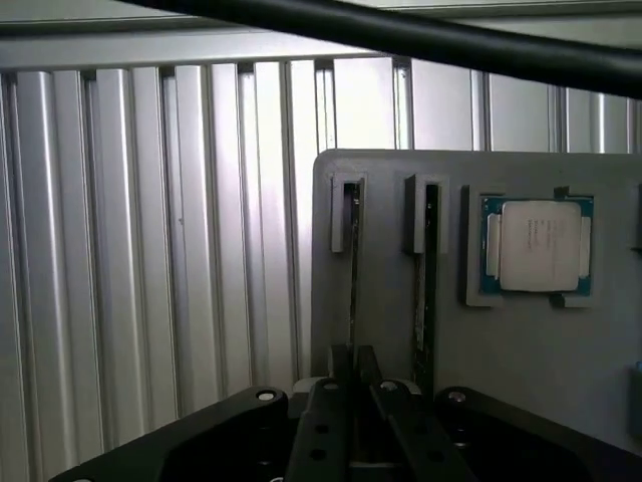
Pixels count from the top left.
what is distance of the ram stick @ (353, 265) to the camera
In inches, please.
Approx. 7.3 inches
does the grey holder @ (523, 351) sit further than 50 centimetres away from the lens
No
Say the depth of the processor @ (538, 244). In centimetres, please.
Approx. 17.5 centimetres
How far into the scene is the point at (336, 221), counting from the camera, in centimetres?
Approx. 17.4 centimetres
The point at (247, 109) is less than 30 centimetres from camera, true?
Yes
